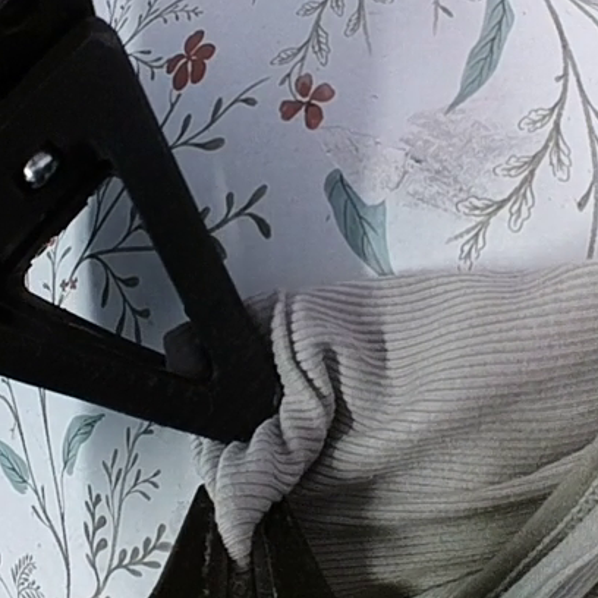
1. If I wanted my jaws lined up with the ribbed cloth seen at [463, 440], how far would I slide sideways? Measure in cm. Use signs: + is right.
4
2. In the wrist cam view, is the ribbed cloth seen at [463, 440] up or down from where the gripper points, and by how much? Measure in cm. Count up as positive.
2
